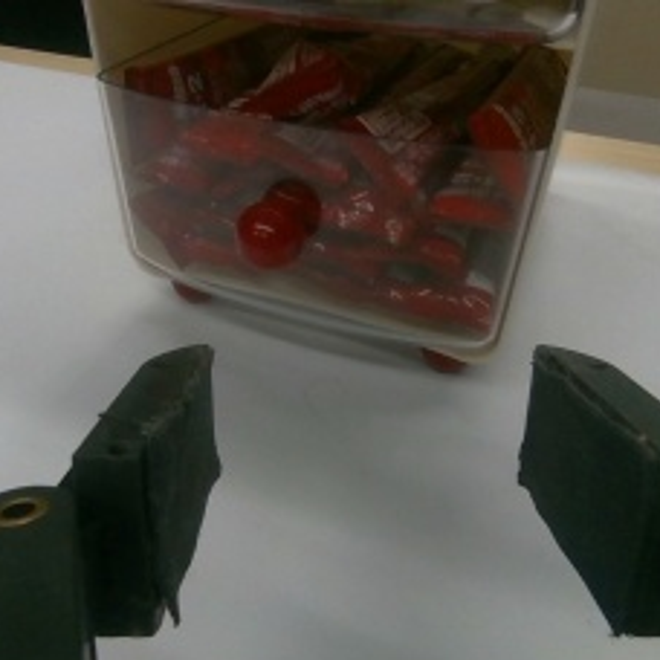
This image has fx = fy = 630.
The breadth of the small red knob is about 0.017 m.
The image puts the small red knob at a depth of 0.156 m.
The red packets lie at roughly 0.171 m from the camera.
